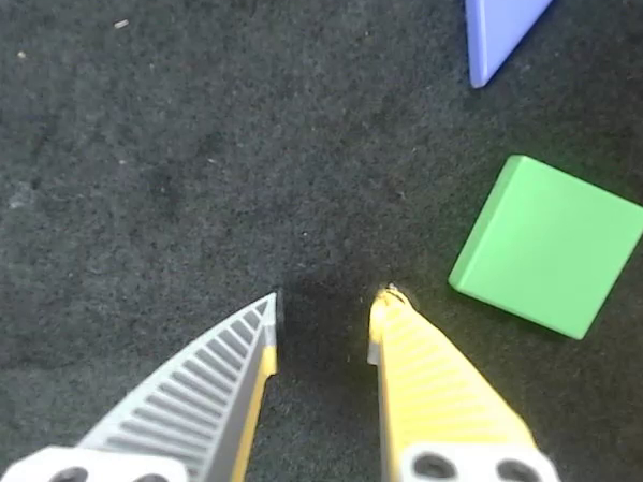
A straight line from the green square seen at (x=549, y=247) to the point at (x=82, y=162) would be 12.8 centimeters long.
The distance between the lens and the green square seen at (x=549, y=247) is 12.9 centimeters.
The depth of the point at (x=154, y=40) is 12.6 centimeters.
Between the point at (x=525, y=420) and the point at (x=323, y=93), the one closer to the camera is the point at (x=323, y=93).
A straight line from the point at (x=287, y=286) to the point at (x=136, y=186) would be 5.1 centimeters long.
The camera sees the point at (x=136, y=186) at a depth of 13.5 centimeters.
